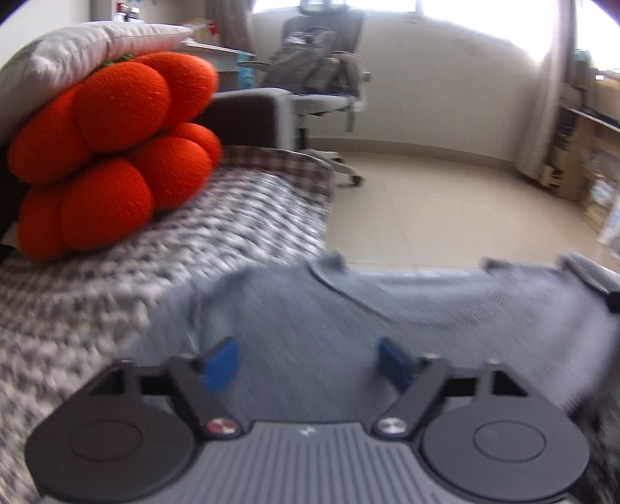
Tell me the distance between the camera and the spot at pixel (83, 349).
18.0cm
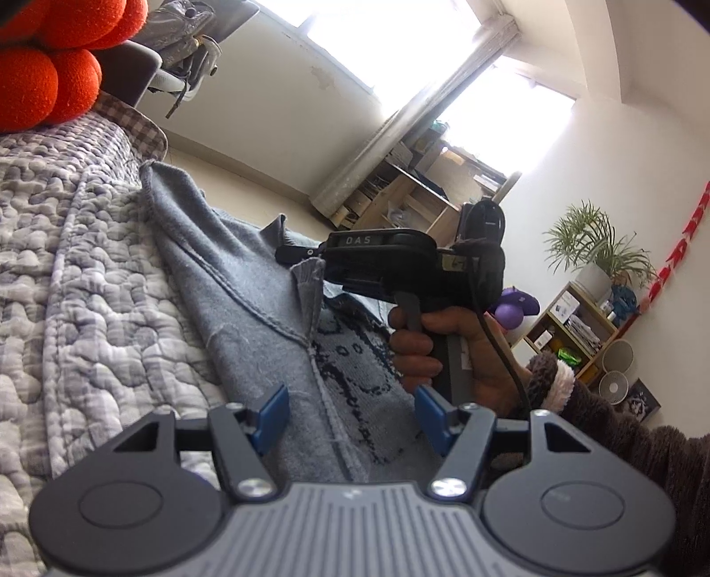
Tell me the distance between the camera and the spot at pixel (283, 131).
202.2cm
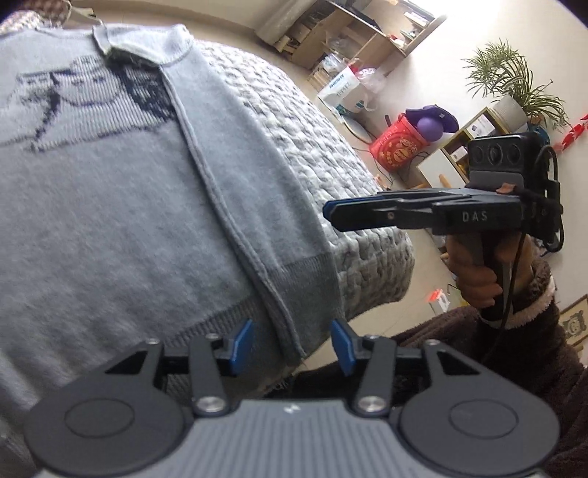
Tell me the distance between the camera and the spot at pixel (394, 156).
158.2cm
